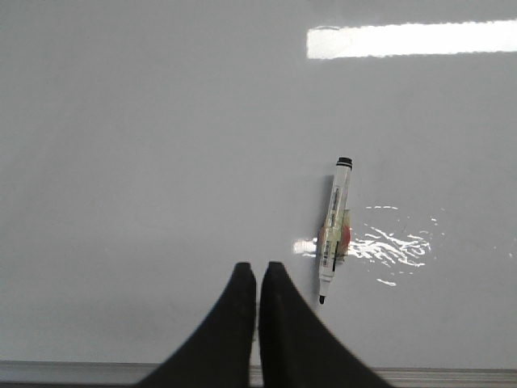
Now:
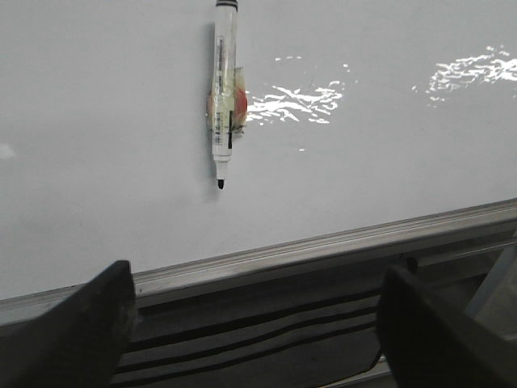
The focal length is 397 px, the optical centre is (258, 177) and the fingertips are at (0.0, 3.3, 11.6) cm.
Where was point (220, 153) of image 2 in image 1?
[325, 273]
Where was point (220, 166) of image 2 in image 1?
[323, 284]
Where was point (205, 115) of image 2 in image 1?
[316, 242]
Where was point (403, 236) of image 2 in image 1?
[481, 384]
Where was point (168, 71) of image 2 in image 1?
[294, 205]
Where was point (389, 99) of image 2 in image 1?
[471, 254]
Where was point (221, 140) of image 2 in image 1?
[327, 263]
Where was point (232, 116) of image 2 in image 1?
[338, 246]
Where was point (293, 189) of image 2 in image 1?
[381, 318]
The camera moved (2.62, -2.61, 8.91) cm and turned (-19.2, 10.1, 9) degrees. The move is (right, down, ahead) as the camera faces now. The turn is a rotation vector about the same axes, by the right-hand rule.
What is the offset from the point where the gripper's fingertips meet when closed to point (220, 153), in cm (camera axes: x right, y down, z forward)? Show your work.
Same point in image 1: (325, 273)
Lens distortion: small
Without the rotation = (325, 273) rotated by (19.2, -10.1, -9) degrees = (257, 132)
Disparity in x = 257 − 220 = 37 px
Pixels from centre = 257 − 258 = -1 px
Depth = (focal length × move right − pixels from centre × move ahead) ÷ disparity = (397 × 2.62 − (-1) × 8.91) ÷ 37 = (1040.14 − (-8.91)) ÷ 37 = 1049.05 ÷ 37 = 28.4 cm
Right of the camera = (x − centre x) × depth ÷ focal length = (220 − 258) × 28.4 ÷ 397 = -2.7 cm
Down from the camera = (y − centre y) × depth ÷ focal length = (153 − 177) × 28.4 ÷ 397 = -1.7 cm
From the fingertips = (right, down, depth) − fingertips = (-2.7, -1.7, 28.4) − (0.0, 3.3, 11.6) = (-2.7, -5.0, 16.8) cm
Between the fingers? no
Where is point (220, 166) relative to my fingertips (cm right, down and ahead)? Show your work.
Same point in image 1: (323, 284)
Lens distortion: small
Without the rotation = (323, 284) rotated by (19.2, -10.1, -9) degrees = (256, 143)
Disparity in x = 256 − 220 = 36 px
Pixels from centre = 256 − 258 = -2 px
Depth = (focal length × move right − pixels from centre × move ahead) ÷ disparity = (397 × 2.62 − (-2) × 8.91) ÷ 36 = (1040.14 − (-17.82)) ÷ 36 = 1057.96 ÷ 36 = 29.4 cm
Right of the camera = (x − centre x) × depth ÷ focal length = (220 − 258) × 29.4 ÷ 397 = -2.8 cm
Down from the camera = (y − centre y) × depth ÷ focal length = (166 − 177) × 29.4 ÷ 397 = -0.8 cm
From the fingertips = (right, down, depth) − fingertips = (-2.8, -0.8, 29.4) − (0.0, 3.3, 11.6) = (-2.8, -4.1, 17.8) cm
Between the fingers? no
